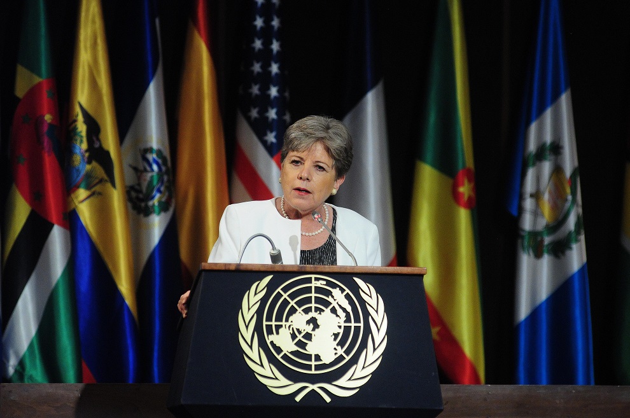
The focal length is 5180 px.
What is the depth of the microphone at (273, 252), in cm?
1255.0
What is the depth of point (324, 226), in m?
12.53
